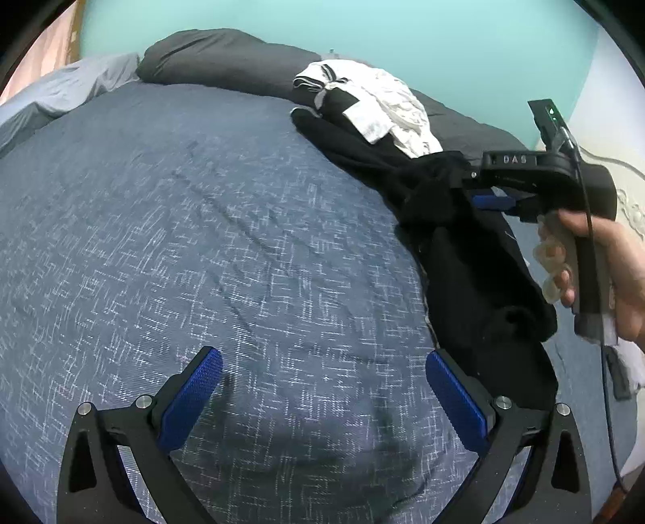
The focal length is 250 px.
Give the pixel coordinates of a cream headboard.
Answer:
[629, 202]

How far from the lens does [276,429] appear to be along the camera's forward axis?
130 millimetres

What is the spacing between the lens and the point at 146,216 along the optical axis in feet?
0.626

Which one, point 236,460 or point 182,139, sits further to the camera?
point 182,139

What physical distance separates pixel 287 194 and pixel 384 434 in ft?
0.849

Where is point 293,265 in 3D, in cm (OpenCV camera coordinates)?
(-2.5, -0.8, 21.2)

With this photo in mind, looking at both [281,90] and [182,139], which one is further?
[281,90]

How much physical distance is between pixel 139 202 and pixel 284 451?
257mm

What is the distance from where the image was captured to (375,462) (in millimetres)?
132

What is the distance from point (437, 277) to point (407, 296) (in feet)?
0.126

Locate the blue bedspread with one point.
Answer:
[202, 222]

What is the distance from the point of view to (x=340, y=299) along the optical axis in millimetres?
207

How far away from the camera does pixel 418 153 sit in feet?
1.608

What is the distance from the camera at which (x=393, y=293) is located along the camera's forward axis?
233mm

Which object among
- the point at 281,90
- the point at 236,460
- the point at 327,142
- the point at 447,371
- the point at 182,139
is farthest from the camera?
the point at 281,90

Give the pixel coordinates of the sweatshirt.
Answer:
(476, 262)

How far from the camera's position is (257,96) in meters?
0.552

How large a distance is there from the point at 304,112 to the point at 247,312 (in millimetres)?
469

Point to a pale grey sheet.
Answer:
(61, 93)

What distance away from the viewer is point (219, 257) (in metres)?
0.192

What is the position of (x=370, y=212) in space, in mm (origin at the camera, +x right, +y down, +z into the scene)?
(62, -81, 313)
